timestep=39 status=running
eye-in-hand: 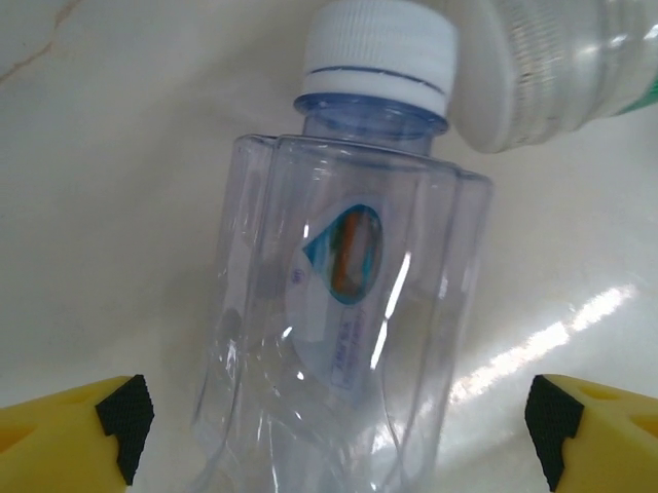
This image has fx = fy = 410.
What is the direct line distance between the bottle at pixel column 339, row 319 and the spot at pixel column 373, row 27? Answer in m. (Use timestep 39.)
0.076 m
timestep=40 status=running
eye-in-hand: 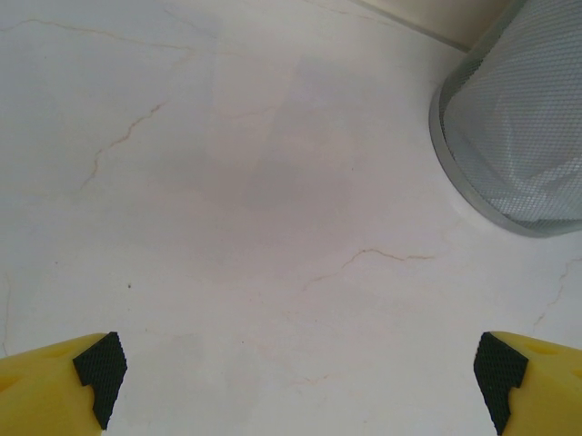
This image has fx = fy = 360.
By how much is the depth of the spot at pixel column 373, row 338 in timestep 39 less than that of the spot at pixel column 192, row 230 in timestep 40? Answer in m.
0.148 m
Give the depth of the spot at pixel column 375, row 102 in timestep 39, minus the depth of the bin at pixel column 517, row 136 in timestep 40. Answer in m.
-0.208 m
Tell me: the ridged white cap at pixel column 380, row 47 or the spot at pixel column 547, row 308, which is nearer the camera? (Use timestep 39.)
the ridged white cap at pixel column 380, row 47
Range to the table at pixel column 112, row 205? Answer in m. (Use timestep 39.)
0.116 m
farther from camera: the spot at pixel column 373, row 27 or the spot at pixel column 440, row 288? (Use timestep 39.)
the spot at pixel column 440, row 288
